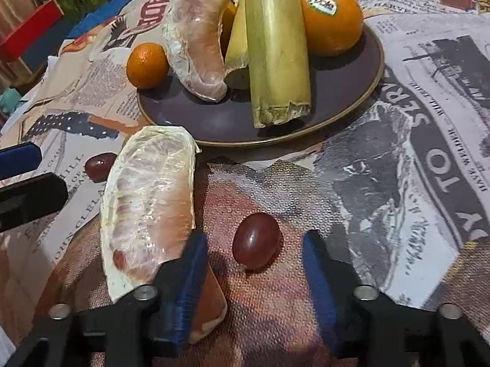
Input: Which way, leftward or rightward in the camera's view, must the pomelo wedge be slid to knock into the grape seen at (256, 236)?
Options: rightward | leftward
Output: rightward
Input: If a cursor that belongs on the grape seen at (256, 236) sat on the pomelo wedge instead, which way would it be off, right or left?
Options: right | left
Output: left
